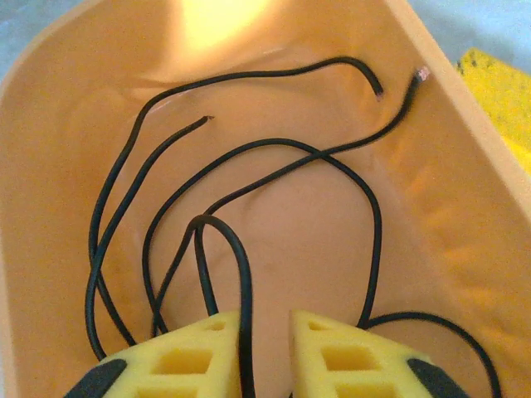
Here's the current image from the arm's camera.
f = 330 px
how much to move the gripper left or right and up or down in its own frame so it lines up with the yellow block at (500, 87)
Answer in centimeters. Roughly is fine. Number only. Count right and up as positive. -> 10, 6
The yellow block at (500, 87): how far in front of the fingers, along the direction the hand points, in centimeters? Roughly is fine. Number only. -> 7
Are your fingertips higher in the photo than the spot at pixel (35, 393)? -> yes
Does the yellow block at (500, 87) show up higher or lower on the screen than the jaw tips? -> higher
